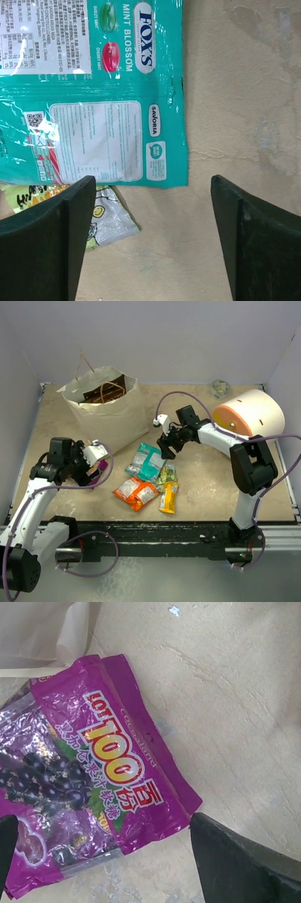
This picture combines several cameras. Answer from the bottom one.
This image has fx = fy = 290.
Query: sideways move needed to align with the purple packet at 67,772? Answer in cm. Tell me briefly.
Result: About 2.7 centimetres left, I think.
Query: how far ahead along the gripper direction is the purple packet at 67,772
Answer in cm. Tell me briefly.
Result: 5.3 centimetres forward.
